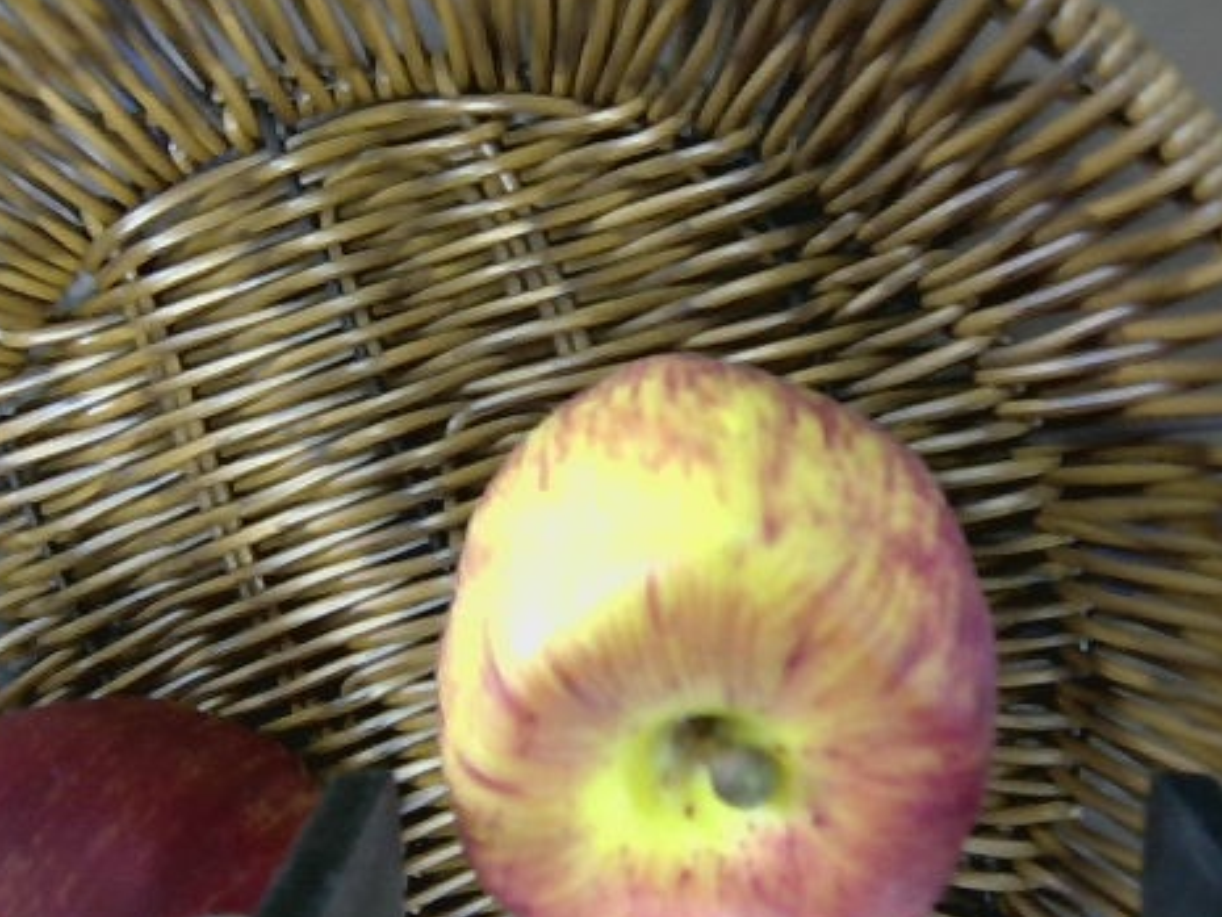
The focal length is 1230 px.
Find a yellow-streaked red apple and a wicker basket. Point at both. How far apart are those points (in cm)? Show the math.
Yellow-streaked red apple: at (718, 671), depth ≈ 14.1 cm
Wicker basket: at (584, 222), depth ≈ 19.1 cm
Gap across the image ≈ 6.2 cm
Depth gap = 19.1 − 14.1 = 5.0 cm
Straight-line distance = √(gap across the image² + depth gap²) = √(6.2² + 5.0²) = 8.0 cm
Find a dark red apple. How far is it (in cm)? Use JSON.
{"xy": [38, 855], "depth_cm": 15.8}
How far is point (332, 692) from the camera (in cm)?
20.7
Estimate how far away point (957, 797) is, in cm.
14.9
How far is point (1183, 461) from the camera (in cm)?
17.8
